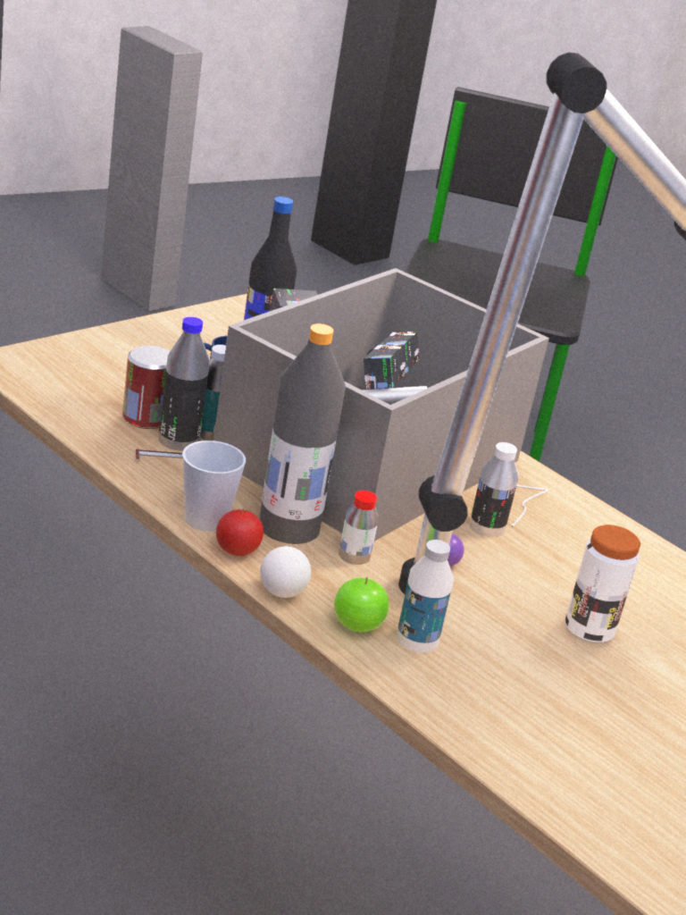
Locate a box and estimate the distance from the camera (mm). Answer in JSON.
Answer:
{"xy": [391, 360], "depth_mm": 2110}

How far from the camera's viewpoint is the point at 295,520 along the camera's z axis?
6.601ft

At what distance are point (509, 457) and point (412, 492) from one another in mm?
148

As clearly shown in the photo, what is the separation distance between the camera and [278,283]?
2.372 metres

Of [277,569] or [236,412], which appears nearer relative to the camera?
[277,569]

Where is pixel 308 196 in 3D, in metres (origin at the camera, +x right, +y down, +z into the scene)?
(-0.122, -0.930, 5.194)

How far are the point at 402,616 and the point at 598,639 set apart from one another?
10.84 inches

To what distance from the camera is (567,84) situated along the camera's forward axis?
1.616 meters

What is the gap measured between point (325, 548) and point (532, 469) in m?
0.450

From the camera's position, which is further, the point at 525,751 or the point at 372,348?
the point at 372,348

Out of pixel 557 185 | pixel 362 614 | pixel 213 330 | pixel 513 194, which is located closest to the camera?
pixel 557 185

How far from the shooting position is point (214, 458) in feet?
6.707

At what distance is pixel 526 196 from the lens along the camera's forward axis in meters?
1.701

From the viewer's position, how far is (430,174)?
18.417 feet

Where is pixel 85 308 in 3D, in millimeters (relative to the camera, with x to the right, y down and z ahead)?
(-726, -419, 4112)

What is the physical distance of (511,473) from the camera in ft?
6.845

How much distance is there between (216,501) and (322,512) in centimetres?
15.1

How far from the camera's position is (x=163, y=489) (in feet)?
6.896
